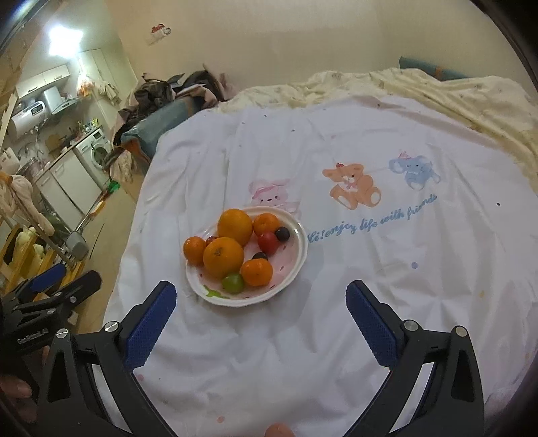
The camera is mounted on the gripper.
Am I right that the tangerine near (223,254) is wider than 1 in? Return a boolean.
True
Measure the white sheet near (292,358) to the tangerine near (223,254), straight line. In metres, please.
Roughly 0.168 m.
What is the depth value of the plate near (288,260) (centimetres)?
Roughly 30.8 cm.
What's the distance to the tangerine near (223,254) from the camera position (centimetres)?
Roughly 28.8 cm.
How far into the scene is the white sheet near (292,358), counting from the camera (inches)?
Roughly 7.9 in.
